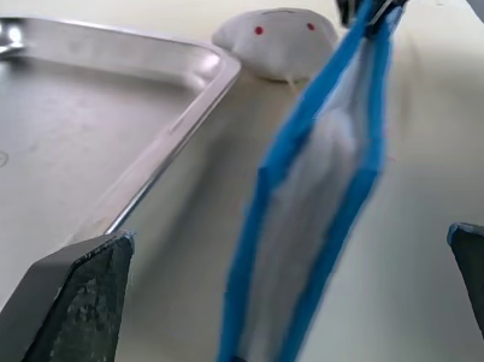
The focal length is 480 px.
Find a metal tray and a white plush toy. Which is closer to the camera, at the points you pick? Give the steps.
Metal tray: at (18, 135), depth ≈ 25.8 cm
White plush toy: at (285, 45), depth ≈ 30.9 cm
Comparison: 25.8 < 30.9
Closer to the camera: metal tray
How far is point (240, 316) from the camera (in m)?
0.13
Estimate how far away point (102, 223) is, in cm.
16.4
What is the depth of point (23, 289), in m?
0.07
